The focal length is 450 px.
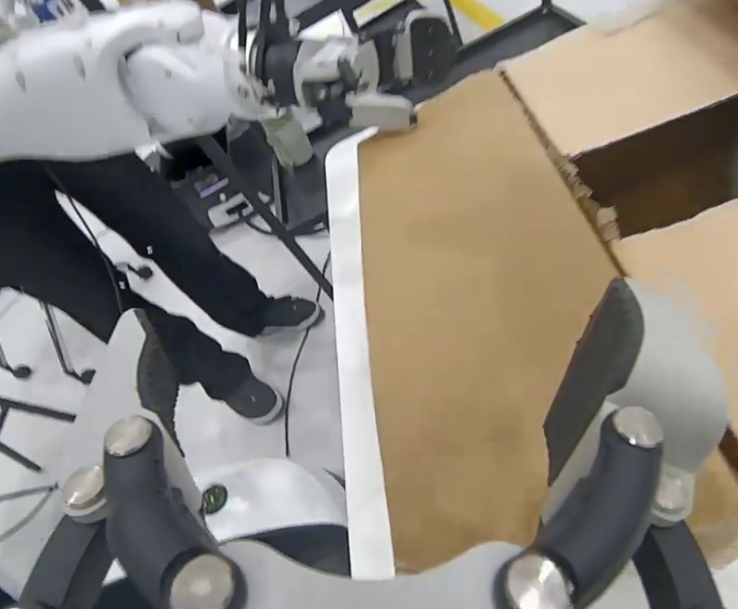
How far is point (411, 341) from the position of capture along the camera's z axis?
0.688ft

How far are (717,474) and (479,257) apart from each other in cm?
12.4

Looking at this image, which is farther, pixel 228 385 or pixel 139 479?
pixel 228 385

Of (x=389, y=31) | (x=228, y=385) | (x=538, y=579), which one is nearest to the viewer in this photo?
(x=538, y=579)

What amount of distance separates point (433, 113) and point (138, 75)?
263 mm

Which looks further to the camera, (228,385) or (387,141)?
(228,385)

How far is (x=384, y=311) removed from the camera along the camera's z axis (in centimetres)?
22.5

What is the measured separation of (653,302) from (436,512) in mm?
117

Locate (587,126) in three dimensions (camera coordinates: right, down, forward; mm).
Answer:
(124, -98, 241)

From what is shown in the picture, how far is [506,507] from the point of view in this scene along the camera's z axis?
0.159 meters

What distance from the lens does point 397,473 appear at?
181 mm

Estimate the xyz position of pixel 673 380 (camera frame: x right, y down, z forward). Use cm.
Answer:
(5.2, 1.4, 7.5)

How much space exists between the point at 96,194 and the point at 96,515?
0.915 metres

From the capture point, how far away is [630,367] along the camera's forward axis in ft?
0.256

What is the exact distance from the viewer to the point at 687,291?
0.170 meters

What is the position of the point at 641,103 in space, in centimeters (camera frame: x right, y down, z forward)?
(15.4, -11.1, 23.4)

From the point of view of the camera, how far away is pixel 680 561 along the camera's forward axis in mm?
78

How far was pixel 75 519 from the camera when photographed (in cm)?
8.0

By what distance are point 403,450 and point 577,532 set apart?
12.2cm

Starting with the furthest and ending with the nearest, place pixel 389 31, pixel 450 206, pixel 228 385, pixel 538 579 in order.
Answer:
pixel 228 385 → pixel 389 31 → pixel 450 206 → pixel 538 579

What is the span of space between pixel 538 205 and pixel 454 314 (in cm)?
7.3

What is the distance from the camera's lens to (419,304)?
8.63 inches

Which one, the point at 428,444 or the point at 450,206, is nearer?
the point at 428,444
